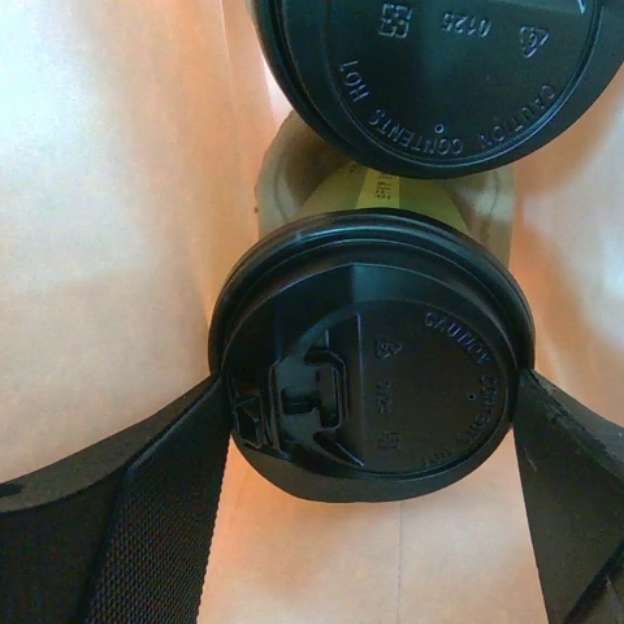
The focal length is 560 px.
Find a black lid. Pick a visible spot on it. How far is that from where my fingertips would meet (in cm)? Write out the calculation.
Where the fingertips would meet: at (374, 385), depth ≈ 14.9 cm
Black lid: at (371, 341), depth ≈ 13.3 cm
Forward = object depth - fingertip depth = 13.3 - 14.9 = -1.6 cm
Right of the fingertips ≈ -0.1 cm
Down from the fingertips ≈ -1.2 cm
Distance = sqrt(forward^2 + right^2 + down^2) = sqrt((-1.6)^2 + (-0.1)^2 + (-1.2)^2) = 2.0 cm
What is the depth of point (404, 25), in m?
0.106
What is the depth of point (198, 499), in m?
0.114
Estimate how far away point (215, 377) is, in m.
0.136
